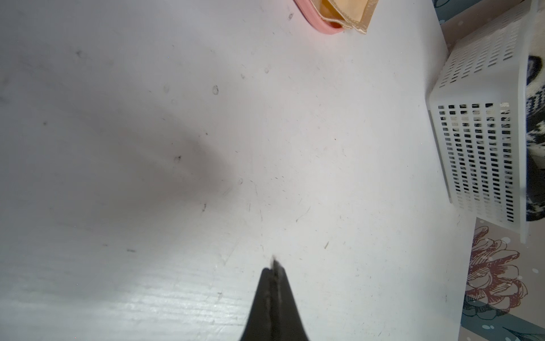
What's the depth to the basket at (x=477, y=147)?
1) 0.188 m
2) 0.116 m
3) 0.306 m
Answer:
3
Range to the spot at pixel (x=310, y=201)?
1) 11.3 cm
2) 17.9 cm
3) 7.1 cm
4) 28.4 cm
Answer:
2
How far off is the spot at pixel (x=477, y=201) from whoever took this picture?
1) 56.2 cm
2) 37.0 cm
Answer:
2
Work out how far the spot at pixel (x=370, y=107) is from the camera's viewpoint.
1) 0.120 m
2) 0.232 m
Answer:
2
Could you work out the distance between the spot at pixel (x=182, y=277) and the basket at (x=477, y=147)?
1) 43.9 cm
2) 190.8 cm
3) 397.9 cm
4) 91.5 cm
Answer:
1
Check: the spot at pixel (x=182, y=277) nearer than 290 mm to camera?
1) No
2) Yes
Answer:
2
